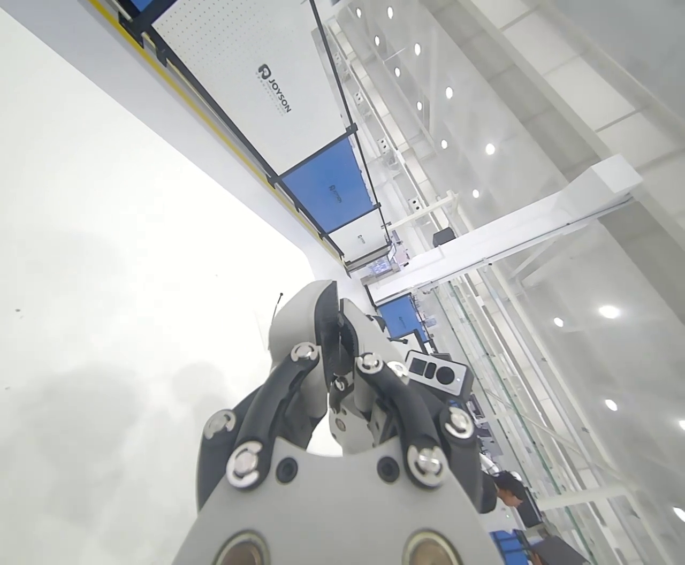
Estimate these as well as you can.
The additional distance from the camera to pixel <564, 396>, beyond pixel <548, 78>, is 58.3 in.
From the camera's viewpoint, the closer of pixel <82, 37> and pixel <198, 305> is pixel <198, 305>.
Pixel <496, 154> lies at roughly 138.8 in from the camera.
Pixel <153, 494> lies at roughly 7.0 in from the camera.
The distance between the lens and pixel <158, 449> is 7.6 in.
The distance separating pixel <82, 37> and pixel <548, 78> is roughly 147.8 in.
The Euclidean distance from pixel <496, 154> to pixel <158, 449> measures 185.4 in.
